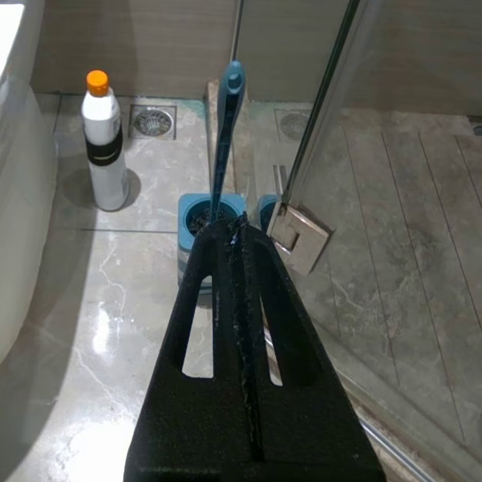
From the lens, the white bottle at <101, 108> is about 67.6 cm away.
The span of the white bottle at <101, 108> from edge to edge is 5.5 cm.
